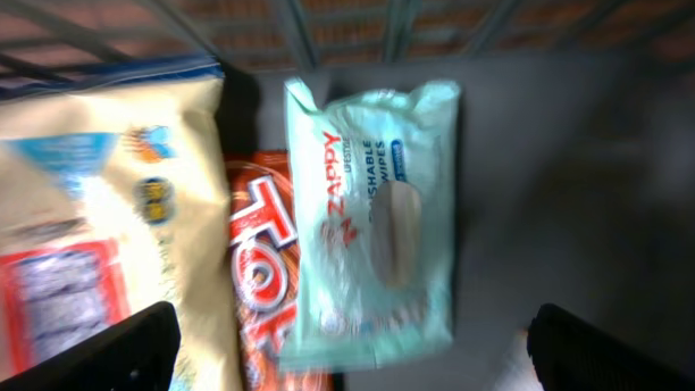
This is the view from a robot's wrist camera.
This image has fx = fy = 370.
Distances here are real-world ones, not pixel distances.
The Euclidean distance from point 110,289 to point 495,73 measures 8 in.
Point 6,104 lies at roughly 5 in from the camera.
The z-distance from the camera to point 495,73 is 7 in.
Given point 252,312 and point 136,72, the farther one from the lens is point 252,312.
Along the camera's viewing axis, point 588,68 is 7 in out.
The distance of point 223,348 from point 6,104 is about 5 in.
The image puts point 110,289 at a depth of 6 in.
